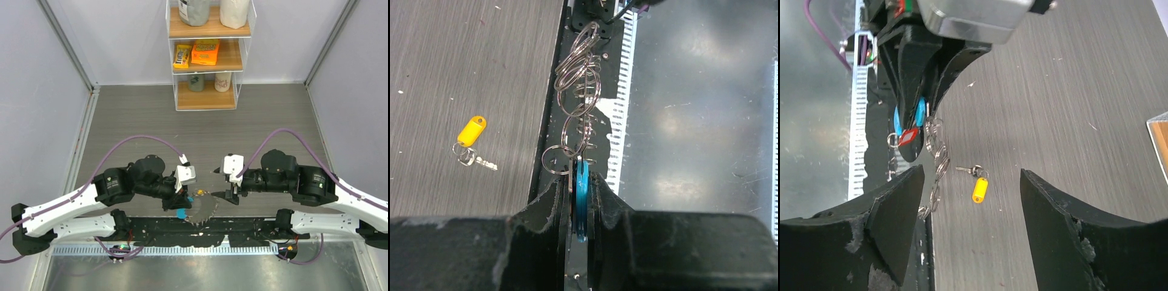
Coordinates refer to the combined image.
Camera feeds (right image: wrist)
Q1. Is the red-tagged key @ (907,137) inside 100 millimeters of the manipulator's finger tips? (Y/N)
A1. N

